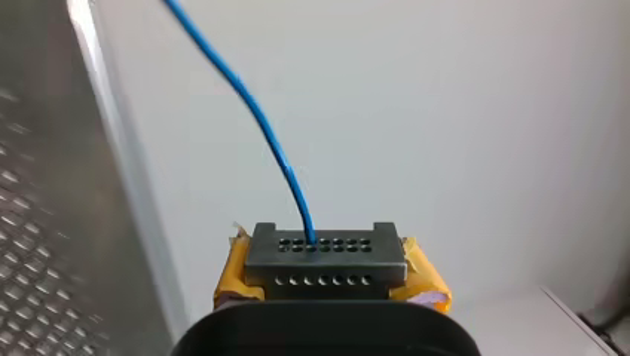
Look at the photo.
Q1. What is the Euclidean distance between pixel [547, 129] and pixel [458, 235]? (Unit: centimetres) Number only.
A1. 37

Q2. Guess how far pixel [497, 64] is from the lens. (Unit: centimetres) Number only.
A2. 111

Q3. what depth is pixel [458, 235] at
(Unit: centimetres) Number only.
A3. 131

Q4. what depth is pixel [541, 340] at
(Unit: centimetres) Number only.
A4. 131

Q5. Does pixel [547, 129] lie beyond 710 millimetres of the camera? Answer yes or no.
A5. yes

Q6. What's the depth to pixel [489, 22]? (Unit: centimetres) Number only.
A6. 106

